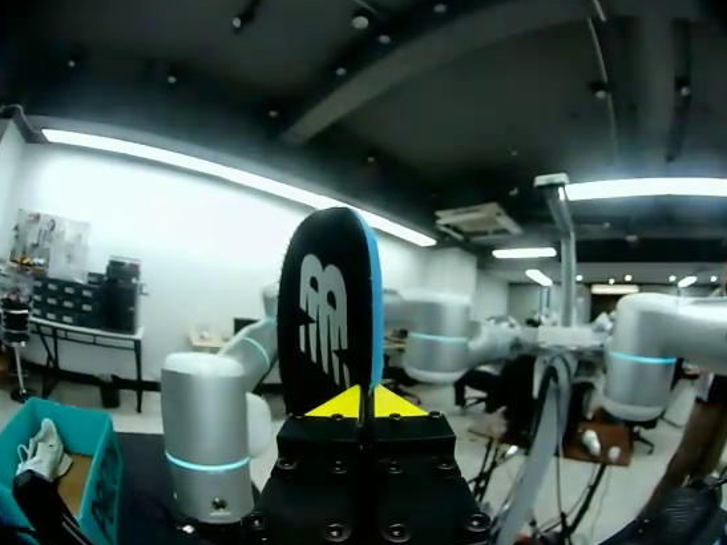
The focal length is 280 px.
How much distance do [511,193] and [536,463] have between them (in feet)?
11.180

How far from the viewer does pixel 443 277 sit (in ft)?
16.785

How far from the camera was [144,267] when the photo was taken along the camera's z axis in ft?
7.515

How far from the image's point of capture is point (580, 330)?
633mm

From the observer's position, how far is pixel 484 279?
5587 mm

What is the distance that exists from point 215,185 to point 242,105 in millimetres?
989

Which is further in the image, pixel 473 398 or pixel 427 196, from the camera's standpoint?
pixel 427 196

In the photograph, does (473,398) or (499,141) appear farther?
(473,398)

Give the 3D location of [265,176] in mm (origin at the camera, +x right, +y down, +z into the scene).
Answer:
(-1027, -1008, 2689)

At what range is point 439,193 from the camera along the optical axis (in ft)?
14.119

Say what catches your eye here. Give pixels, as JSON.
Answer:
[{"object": "insole", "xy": [330, 311]}]

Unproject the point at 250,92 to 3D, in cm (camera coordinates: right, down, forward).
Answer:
(-120.7, -192.0, 236.7)

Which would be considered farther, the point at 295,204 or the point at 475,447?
the point at 295,204

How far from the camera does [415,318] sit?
0.526 m

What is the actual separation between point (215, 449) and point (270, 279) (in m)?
3.214

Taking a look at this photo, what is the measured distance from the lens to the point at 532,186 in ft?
11.453

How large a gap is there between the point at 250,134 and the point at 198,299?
1.915 metres

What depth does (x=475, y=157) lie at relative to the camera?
3243 millimetres
